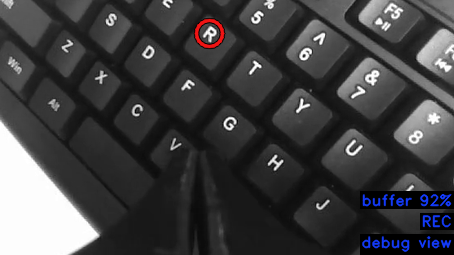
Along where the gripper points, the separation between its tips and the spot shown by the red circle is 3.2 centimeters.
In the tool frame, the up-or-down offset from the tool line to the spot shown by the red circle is 4.3 centimeters up.
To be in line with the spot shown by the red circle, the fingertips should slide 0.5 centimeters to the right.
